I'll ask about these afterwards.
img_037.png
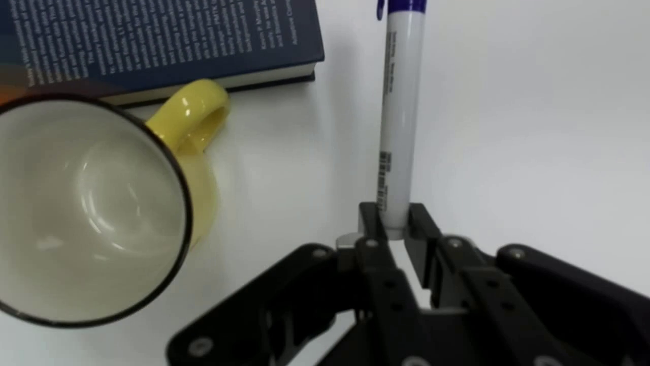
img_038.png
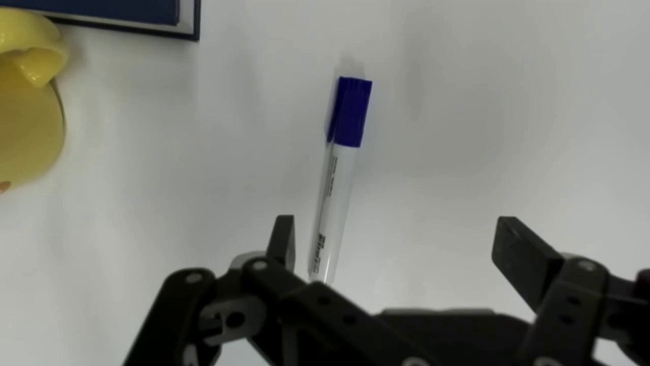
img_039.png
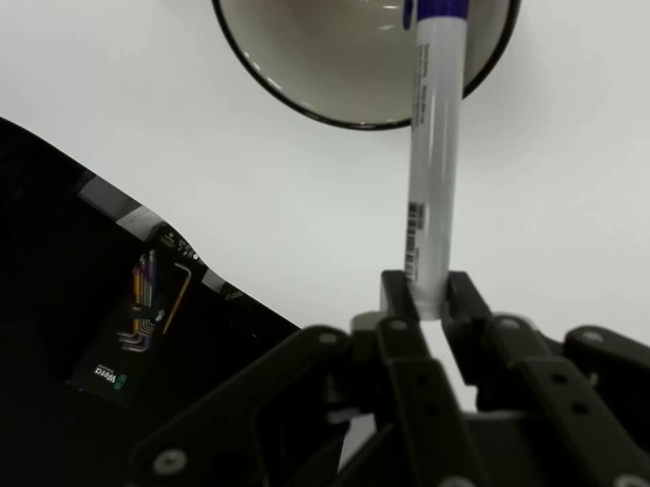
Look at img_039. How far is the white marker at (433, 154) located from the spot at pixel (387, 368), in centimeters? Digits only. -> 7.3
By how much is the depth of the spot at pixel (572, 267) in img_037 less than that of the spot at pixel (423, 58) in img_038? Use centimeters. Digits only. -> 9.7
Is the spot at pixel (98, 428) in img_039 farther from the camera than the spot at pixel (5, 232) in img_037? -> Yep
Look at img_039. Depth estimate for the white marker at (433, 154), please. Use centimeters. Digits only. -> 15.0
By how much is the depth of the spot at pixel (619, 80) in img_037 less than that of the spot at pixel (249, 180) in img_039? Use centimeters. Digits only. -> 11.3
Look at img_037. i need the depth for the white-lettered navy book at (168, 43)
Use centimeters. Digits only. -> 18.4
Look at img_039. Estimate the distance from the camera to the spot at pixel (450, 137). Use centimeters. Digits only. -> 15.0
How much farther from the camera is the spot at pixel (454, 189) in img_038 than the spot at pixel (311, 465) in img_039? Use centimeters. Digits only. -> 11.9
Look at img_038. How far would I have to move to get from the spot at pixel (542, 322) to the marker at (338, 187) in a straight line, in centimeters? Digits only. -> 14.3
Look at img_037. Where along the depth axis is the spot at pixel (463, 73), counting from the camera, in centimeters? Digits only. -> 24.0
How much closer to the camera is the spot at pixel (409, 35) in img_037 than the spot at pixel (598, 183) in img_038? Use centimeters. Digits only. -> 8.6
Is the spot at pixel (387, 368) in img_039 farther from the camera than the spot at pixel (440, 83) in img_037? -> Nope
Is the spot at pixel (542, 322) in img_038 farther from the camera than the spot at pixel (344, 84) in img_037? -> Nope
